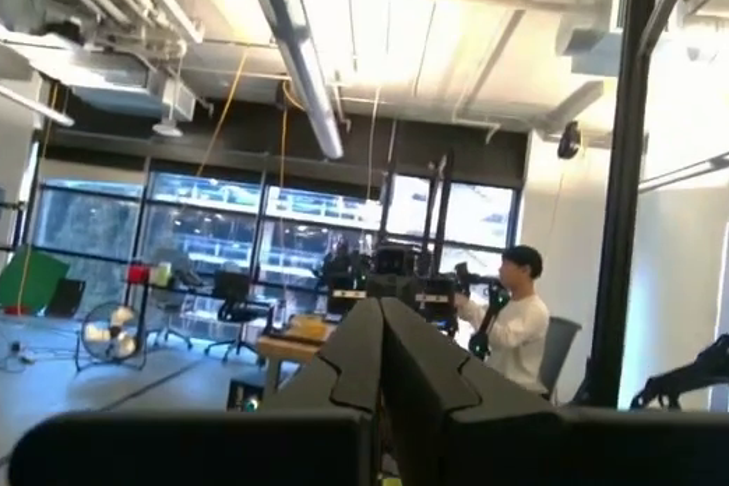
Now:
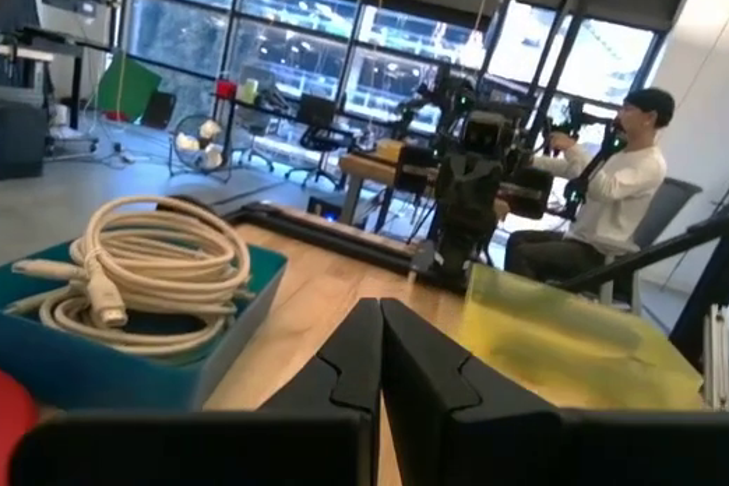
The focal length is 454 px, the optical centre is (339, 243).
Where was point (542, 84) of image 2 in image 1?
[432, 237]
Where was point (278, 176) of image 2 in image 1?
[197, 353]
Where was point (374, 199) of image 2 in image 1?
[297, 371]
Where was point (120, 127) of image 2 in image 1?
[21, 322]
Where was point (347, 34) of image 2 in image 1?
[255, 210]
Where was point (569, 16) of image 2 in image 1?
[440, 182]
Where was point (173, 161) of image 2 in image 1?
[81, 353]
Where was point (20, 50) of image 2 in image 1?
out of view
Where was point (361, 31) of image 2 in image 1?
[267, 207]
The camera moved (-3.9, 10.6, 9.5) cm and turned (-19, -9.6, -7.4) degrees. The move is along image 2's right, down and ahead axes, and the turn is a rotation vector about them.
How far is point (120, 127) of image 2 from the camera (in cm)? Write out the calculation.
In image 1: (21, 322)
Lens distortion: small
Without the rotation = (21, 322) rotated by (19, 9.6, 7.4) degrees = (123, 136)
Parallax in y = 136 - 127 = 9 px, too small to triangulate
Estimated depth ≈ 504.3 cm
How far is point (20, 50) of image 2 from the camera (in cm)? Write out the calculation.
In image 1: out of view, so can't triangulate
Estimated depth ≈ 341.3 cm
